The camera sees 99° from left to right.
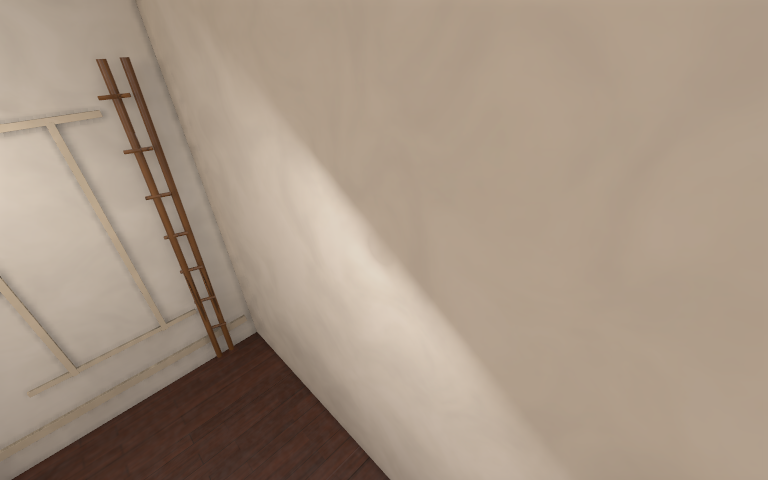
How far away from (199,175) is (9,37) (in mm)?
988

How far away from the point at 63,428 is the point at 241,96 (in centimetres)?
252.2

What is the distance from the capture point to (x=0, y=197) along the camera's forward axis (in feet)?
5.370

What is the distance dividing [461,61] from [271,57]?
70.5cm

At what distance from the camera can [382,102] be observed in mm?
782

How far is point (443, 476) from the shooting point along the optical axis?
1.387 metres

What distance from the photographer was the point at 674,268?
0.496 m

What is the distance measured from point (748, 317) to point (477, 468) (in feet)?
3.280

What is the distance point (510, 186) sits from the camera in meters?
0.634

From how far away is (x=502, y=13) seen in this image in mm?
523

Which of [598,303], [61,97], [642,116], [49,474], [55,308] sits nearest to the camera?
[642,116]

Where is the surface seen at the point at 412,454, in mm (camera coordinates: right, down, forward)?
(132, 993, 1534)

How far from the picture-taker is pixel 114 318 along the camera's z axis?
2165mm

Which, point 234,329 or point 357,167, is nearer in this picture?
point 357,167

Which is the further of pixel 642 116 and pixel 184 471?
pixel 184 471

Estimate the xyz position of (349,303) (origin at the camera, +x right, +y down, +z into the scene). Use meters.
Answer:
(-0.142, 0.261, 1.361)

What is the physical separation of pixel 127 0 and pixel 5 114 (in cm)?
80.8

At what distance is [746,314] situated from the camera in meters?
0.458

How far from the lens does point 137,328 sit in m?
2.285

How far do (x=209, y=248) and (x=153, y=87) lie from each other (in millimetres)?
1086

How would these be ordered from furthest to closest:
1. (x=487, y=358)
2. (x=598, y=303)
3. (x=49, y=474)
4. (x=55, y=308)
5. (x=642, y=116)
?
1. (x=49, y=474)
2. (x=55, y=308)
3. (x=487, y=358)
4. (x=598, y=303)
5. (x=642, y=116)

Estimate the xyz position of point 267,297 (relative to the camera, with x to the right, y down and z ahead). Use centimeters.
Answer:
(-79.4, 39.2, 225.8)

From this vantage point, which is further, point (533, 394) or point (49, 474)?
point (49, 474)
